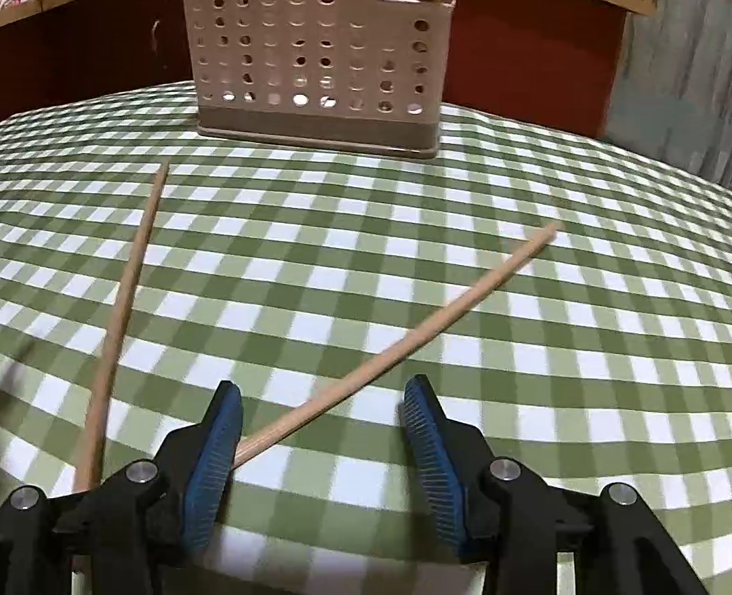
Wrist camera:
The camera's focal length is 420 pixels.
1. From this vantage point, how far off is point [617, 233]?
It's about 220 mm away.
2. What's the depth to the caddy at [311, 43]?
The caddy at [311, 43] sits about 218 mm away.
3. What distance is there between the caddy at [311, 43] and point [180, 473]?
Around 240 mm, point to point.
